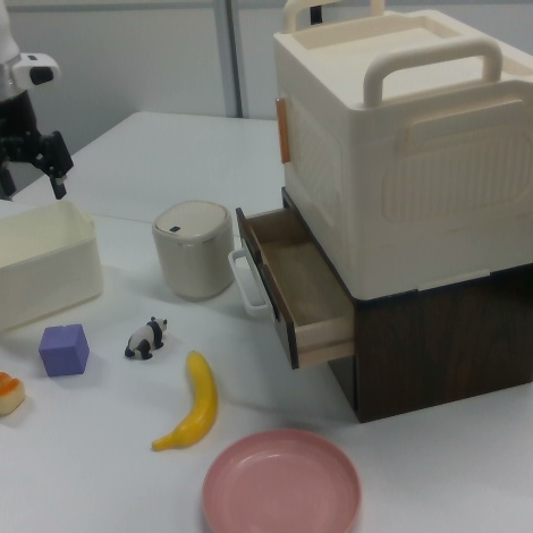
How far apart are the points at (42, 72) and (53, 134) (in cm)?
8.8
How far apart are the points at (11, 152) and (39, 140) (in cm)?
5.4
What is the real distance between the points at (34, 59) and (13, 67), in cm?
4.4
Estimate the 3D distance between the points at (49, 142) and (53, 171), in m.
0.051
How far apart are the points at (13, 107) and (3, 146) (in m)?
0.075
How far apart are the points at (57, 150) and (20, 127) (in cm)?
5.8
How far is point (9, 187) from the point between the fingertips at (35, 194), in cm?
4.5
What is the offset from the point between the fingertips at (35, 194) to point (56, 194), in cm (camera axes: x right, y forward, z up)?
3.9, -2.9, -0.3
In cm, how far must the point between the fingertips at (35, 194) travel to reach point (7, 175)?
5.3
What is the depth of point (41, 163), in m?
1.010
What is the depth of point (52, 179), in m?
1.027
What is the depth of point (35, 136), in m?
1.001
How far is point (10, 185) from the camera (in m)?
1.083
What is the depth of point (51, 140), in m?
0.985
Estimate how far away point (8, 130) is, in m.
0.969
